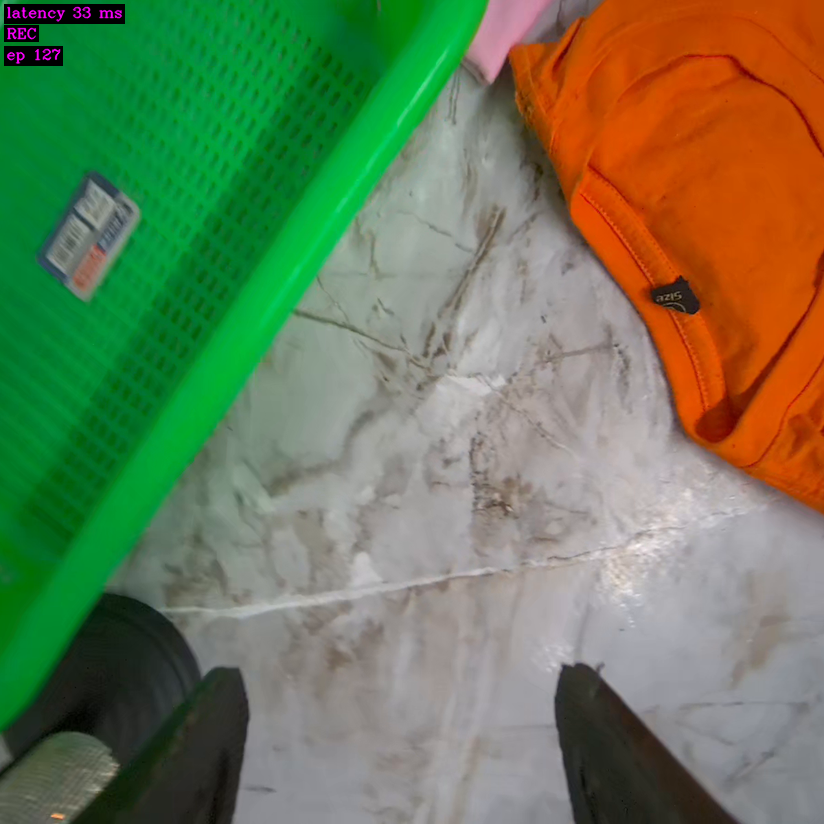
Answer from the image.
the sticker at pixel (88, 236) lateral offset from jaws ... Left by 6.5 inches
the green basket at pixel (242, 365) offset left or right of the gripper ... Left by 2.1 inches
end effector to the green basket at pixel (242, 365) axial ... 3.2 inches
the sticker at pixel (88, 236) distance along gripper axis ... 7.6 inches
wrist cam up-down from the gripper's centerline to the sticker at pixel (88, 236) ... Up by 2.4 inches
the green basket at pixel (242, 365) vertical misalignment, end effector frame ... Up by 1.4 inches
